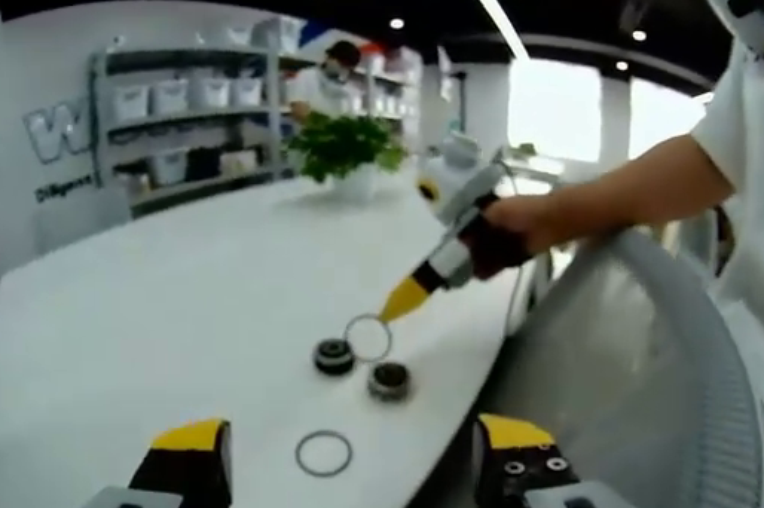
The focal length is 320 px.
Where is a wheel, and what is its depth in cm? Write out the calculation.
Position in the image: (335, 355)
Edge pixels: (314, 357), (355, 357)
Apparent size = 355 − 314 = 41 px
True size ≈ 4.2 cm
Distance = focal length × true size / apparent size = 320 × 4.2 / 41 = 32.8 cm
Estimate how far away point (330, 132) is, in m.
0.90
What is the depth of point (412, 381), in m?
0.30
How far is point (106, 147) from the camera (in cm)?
150.5
